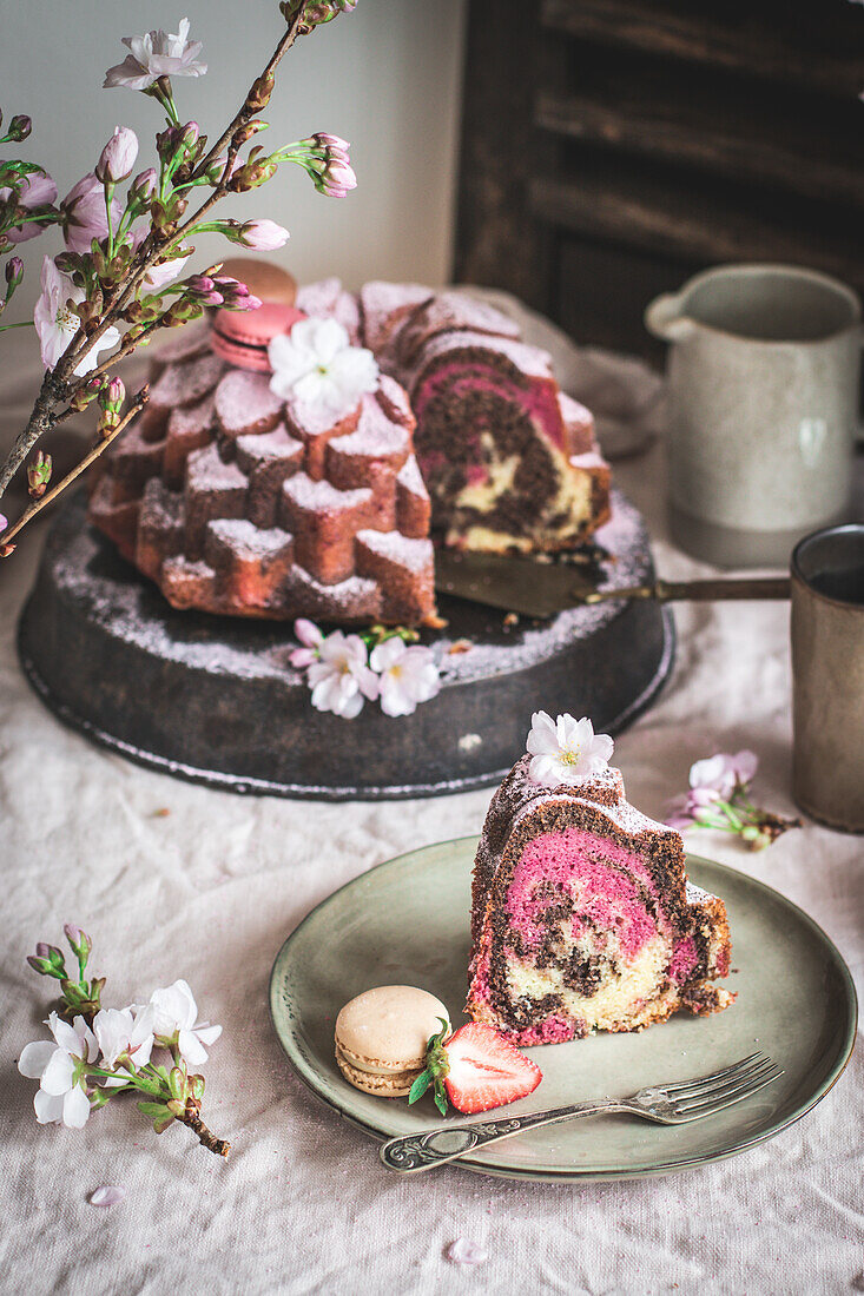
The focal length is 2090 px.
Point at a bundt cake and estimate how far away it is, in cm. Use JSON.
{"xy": [347, 469], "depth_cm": 88.2}
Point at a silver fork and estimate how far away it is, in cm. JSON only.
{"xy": [641, 1103], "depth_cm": 71.8}
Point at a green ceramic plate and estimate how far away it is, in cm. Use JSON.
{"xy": [436, 957], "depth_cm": 78.0}
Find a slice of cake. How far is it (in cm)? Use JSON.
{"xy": [585, 904], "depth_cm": 74.2}
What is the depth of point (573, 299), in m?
1.307
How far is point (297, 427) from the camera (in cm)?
88.0
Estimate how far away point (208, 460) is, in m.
0.899
